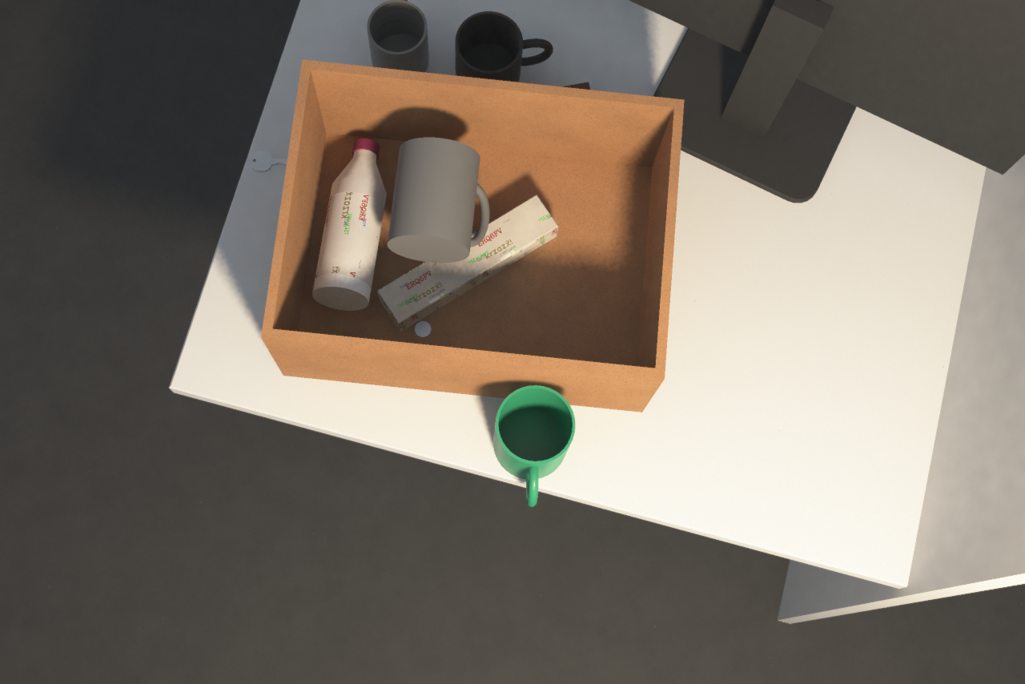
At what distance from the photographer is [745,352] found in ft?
4.940

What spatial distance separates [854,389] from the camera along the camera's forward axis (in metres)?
1.500

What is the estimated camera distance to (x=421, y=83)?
1.395 metres

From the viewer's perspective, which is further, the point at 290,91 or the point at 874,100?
the point at 290,91

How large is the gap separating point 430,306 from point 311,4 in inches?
16.15

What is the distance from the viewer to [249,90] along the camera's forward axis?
221.3 cm

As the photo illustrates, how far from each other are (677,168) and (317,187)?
0.420m

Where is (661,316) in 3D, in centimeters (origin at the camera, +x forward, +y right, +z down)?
(133.5, 14.9, -2.5)

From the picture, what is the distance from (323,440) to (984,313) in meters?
1.042

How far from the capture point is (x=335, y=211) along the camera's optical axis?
57.55 inches

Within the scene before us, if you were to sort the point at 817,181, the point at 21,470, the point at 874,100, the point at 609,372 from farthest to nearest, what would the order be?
the point at 21,470, the point at 817,181, the point at 874,100, the point at 609,372

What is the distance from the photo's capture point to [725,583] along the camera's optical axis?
2.044 meters

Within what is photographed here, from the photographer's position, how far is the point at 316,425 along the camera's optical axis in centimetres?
146.8

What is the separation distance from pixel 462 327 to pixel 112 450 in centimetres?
81.4

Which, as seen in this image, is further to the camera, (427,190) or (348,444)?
(348,444)

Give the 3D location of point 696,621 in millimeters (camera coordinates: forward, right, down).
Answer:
(2028, 279, 425)

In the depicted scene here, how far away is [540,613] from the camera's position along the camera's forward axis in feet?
6.635
